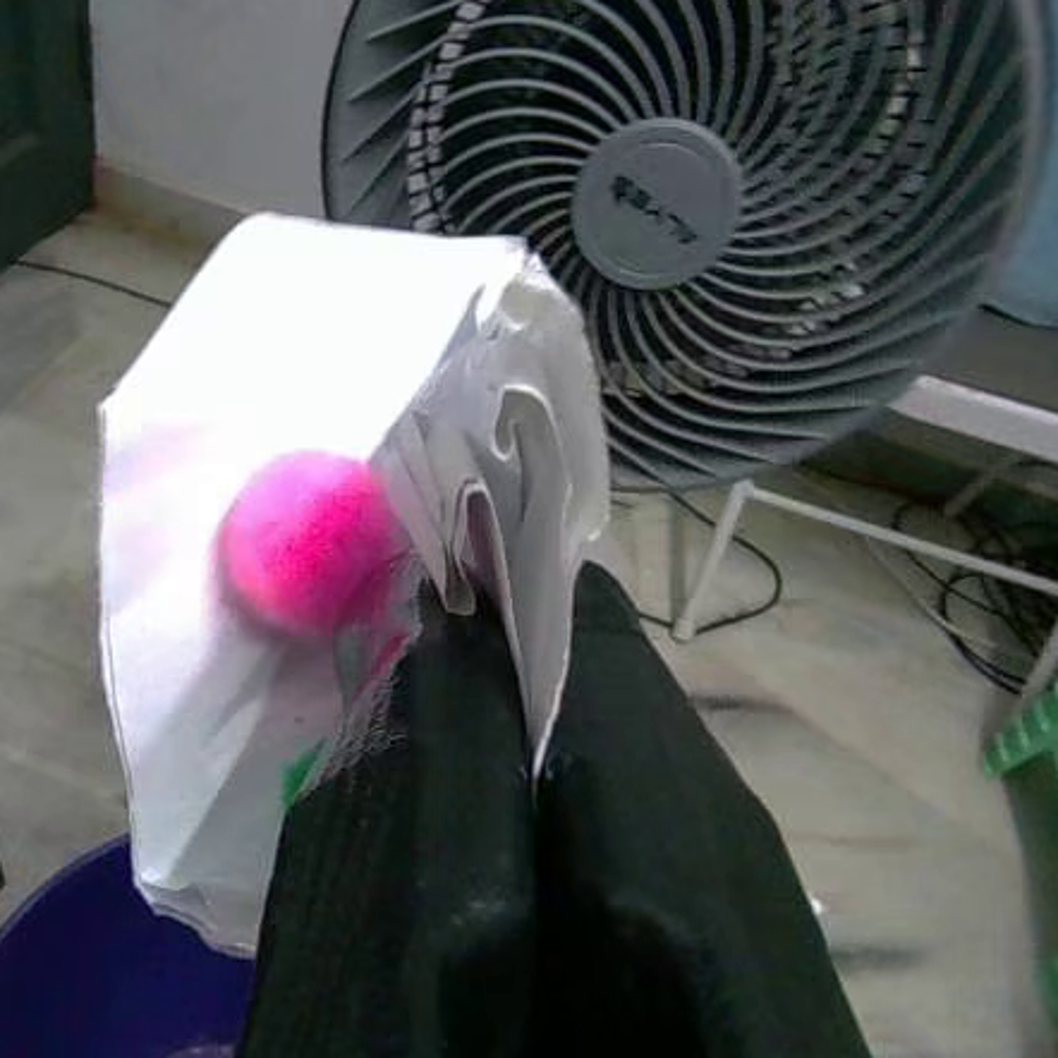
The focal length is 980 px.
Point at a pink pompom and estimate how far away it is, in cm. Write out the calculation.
Position in the image: (309, 534)
Opposite edges: (277, 625), (339, 459)
Apparent size = sqrt((339 - 277)^2 + (625 - 459)^2) = 177 px
True size: about 2.1 cm
Distance = focal length * true size / apparent size = 980 * 2.1 / 177 = 11.6 cm
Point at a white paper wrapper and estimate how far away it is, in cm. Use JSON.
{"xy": [427, 357], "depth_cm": 12.3}
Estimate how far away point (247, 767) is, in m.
0.111
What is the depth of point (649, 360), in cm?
40.2
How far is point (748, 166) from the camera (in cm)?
34.9
